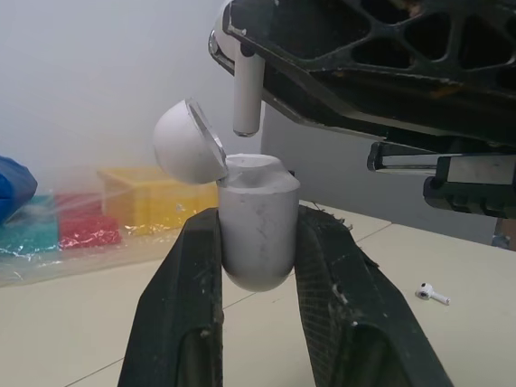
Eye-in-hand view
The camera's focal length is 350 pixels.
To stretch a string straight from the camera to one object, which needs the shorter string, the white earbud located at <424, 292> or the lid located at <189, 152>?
The lid.
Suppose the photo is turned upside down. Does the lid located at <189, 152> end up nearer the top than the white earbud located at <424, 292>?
No.
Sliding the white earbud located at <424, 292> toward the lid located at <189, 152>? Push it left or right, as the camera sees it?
Left.
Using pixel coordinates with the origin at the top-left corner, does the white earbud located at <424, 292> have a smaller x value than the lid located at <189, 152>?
No.
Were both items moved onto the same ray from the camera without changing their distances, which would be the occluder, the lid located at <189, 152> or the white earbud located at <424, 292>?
The lid.
